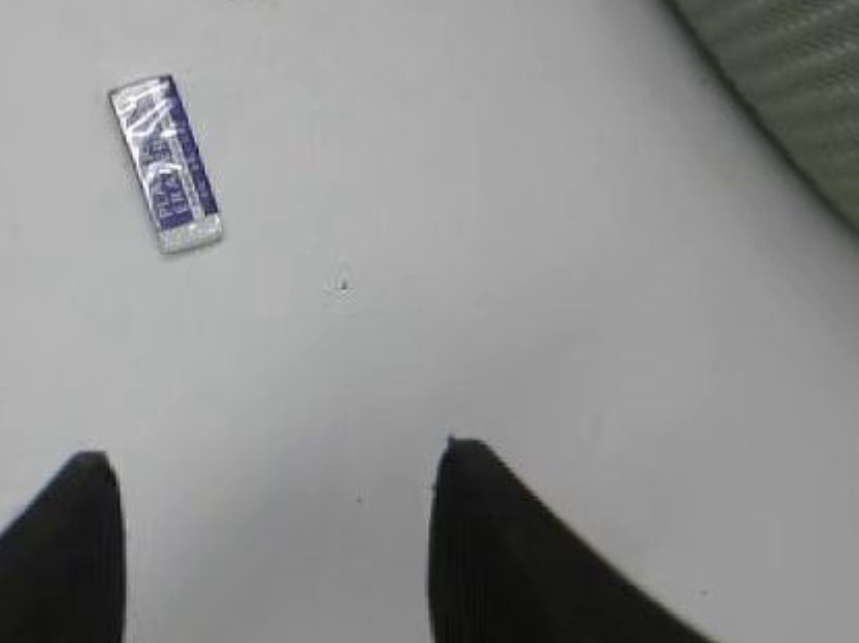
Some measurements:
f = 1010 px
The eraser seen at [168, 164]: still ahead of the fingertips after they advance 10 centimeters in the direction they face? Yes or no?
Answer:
yes
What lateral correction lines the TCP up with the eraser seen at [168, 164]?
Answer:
3.0 centimeters left
